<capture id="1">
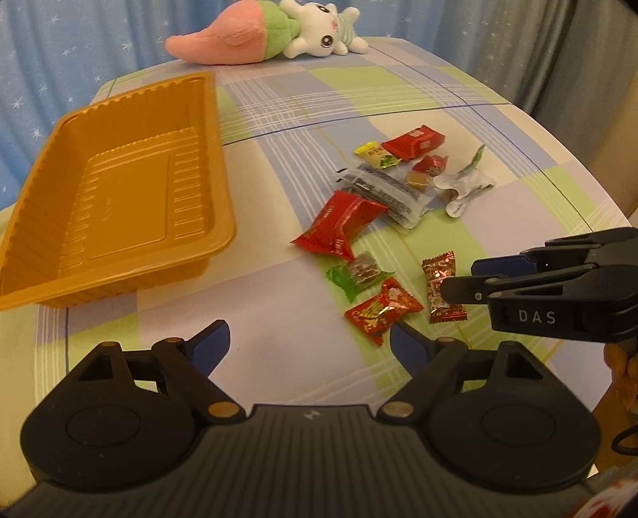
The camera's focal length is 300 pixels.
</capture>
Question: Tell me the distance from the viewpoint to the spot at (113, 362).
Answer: ~7.2 cm

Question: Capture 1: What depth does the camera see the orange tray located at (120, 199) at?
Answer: ~25.9 cm

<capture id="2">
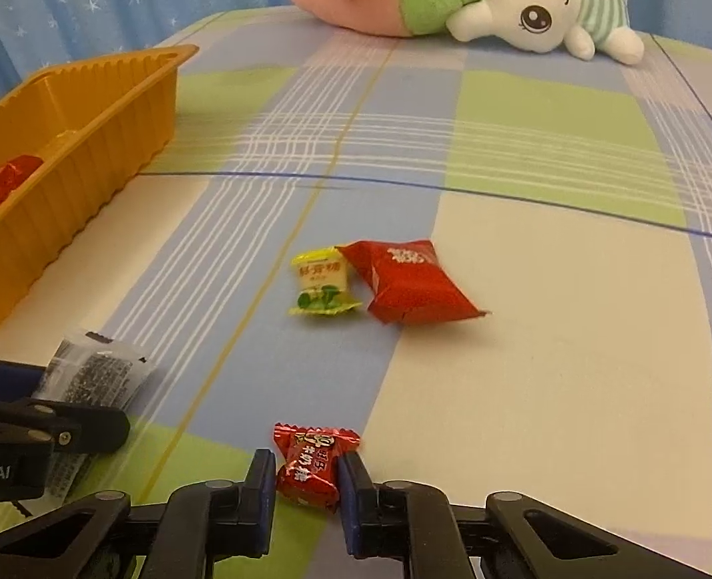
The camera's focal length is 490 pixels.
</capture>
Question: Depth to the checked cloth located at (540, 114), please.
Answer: ~33.2 cm

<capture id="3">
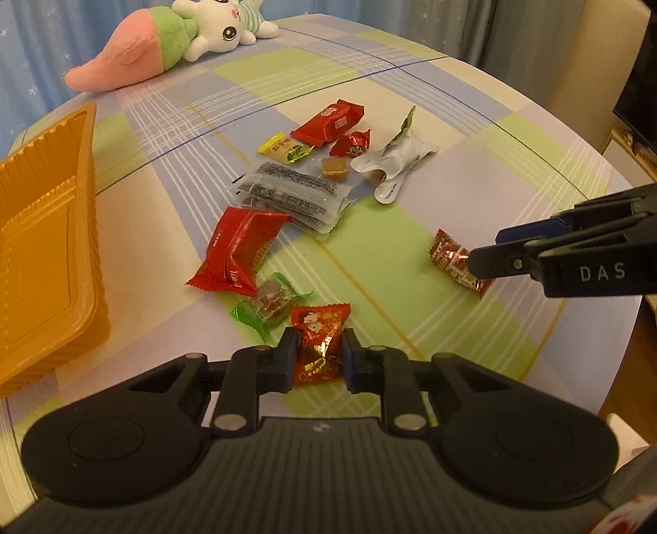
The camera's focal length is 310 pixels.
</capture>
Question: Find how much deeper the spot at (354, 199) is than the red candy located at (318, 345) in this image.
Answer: ~8.7 cm

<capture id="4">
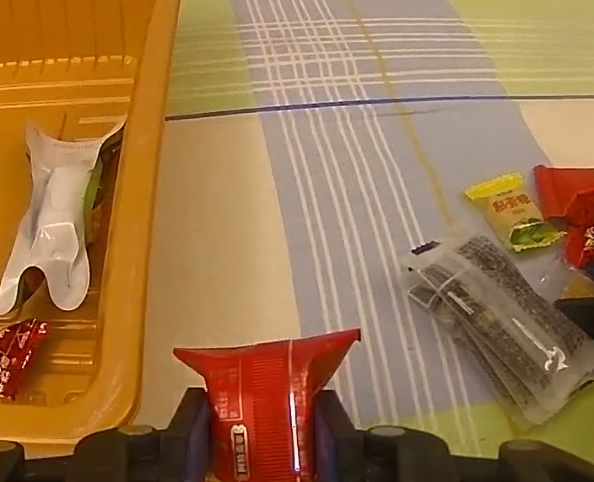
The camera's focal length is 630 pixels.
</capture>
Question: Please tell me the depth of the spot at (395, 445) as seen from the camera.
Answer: ~9.9 cm

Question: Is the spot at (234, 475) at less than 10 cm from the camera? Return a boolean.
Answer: False

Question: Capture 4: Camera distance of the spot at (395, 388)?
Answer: ~23.4 cm

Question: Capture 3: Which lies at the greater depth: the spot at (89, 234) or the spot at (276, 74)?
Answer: The spot at (276, 74)

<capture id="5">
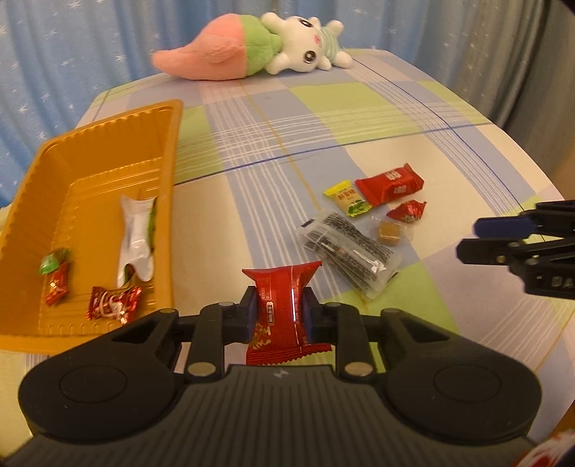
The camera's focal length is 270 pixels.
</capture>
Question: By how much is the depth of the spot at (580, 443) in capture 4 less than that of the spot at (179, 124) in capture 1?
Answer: 9.9 cm

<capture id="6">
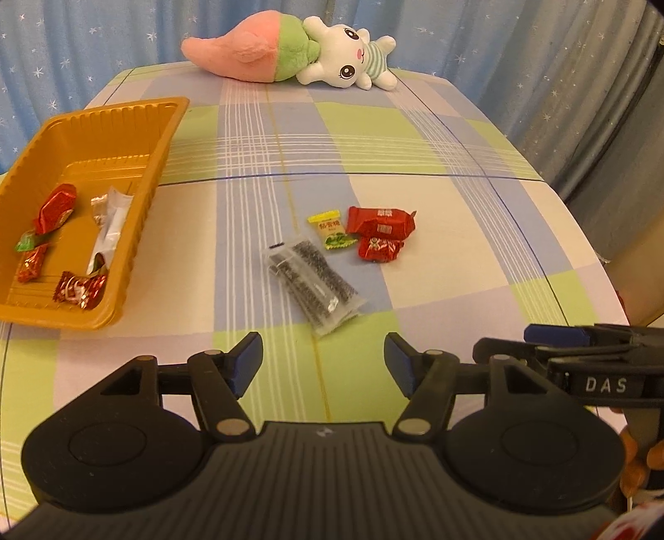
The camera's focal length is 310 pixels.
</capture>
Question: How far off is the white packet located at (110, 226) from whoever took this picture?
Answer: ~22.9 cm

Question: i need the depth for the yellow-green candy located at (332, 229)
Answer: ~28.5 cm

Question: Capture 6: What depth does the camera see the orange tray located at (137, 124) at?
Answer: ~28.9 cm

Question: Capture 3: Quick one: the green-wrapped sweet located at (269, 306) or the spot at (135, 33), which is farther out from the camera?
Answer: The spot at (135, 33)

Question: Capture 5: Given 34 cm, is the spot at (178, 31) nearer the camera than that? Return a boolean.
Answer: False

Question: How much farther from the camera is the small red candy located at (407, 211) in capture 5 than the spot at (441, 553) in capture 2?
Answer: 16.8 cm

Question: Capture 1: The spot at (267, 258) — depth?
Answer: ~23.0 cm

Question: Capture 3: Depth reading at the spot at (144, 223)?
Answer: ~22.2 cm

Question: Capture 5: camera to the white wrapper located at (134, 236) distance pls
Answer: ~21.0 cm

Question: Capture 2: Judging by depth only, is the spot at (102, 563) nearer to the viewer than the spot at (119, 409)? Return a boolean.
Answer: True

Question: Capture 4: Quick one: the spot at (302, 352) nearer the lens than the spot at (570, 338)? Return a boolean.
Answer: True

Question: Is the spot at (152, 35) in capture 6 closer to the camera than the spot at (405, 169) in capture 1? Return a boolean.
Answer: False

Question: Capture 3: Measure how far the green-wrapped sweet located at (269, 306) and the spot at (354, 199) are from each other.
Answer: ~11.2 cm

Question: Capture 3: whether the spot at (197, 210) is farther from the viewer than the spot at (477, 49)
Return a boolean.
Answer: False

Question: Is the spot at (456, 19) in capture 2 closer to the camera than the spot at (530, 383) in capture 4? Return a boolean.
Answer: False

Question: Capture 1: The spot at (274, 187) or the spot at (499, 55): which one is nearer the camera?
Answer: The spot at (274, 187)

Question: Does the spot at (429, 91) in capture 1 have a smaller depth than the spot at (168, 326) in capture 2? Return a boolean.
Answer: False

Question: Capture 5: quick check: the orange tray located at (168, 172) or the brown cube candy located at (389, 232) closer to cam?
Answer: The orange tray

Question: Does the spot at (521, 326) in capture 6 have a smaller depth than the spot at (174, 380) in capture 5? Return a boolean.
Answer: False

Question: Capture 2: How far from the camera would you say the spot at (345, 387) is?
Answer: ~19.7 cm

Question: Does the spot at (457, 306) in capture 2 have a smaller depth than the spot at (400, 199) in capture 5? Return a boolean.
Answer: True

